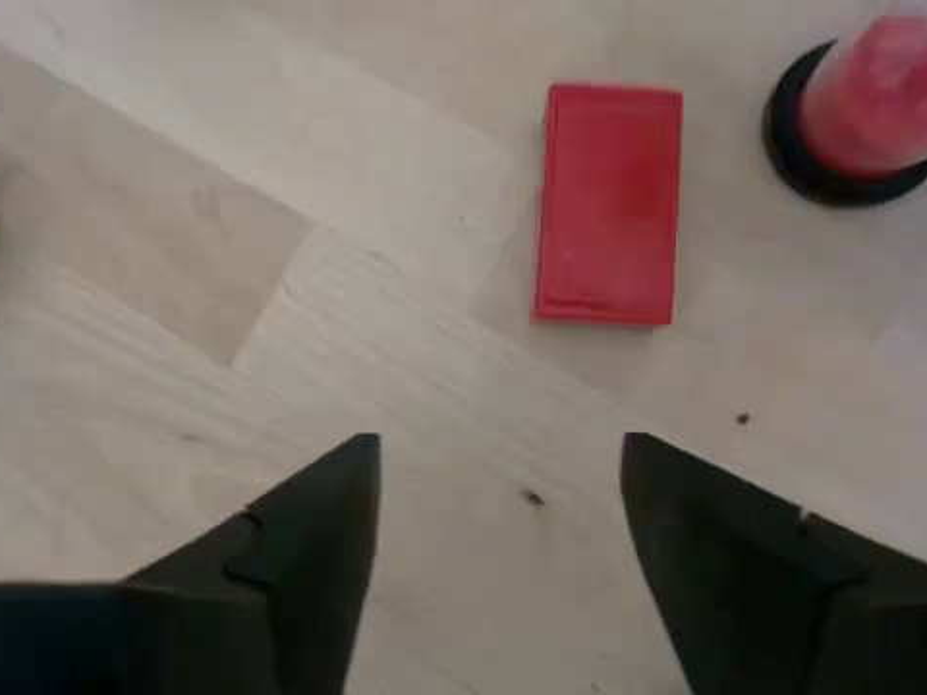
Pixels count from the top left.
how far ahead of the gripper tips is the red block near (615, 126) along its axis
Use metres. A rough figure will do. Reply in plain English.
Around 0.08 metres to go.
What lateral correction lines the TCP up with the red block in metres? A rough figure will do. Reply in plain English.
Best guess: 0.04 metres right.
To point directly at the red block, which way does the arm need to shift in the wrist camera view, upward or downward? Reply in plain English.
Nudge it up.
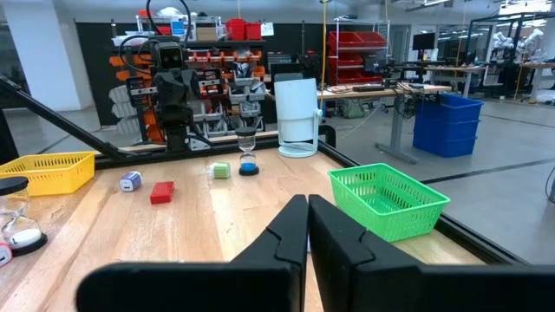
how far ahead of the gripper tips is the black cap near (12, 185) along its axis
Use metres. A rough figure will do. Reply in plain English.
Around 0.23 metres to go.
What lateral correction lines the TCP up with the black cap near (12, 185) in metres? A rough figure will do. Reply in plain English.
Best guess: 0.36 metres left.
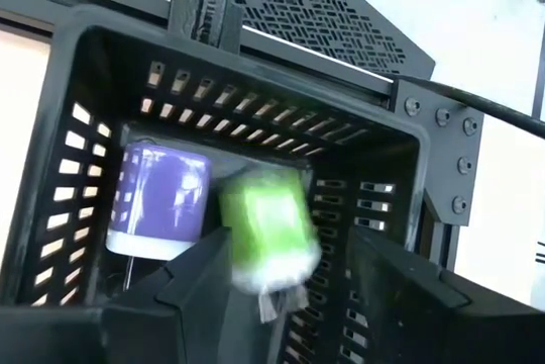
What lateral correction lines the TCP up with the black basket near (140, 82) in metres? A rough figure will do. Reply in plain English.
Best guess: 0.05 metres left.
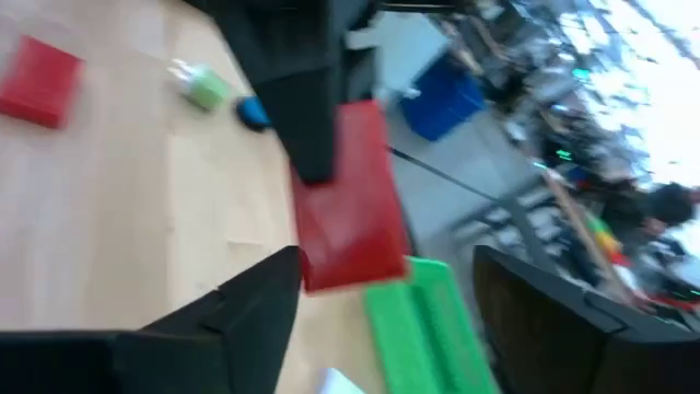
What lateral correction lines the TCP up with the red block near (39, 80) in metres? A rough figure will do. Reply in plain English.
Best guess: 0.22 metres left.
